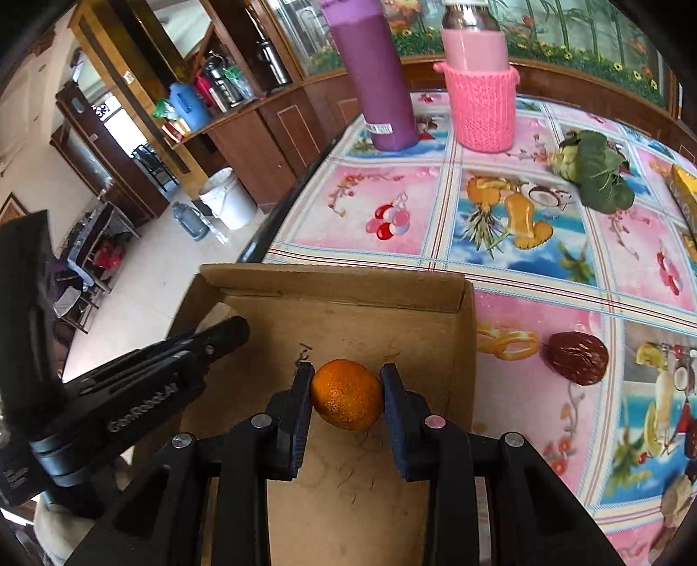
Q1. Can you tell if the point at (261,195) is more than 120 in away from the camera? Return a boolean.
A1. false

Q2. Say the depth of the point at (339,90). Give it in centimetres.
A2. 92.8 cm or so.

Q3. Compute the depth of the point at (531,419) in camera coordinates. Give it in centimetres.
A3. It's roughly 11.4 cm from the lens.

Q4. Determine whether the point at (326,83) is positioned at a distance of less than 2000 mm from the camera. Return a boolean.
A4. true

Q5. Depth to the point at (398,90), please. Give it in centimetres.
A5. Around 22.5 cm.

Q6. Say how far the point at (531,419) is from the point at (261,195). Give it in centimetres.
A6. Close to 173.0 cm.

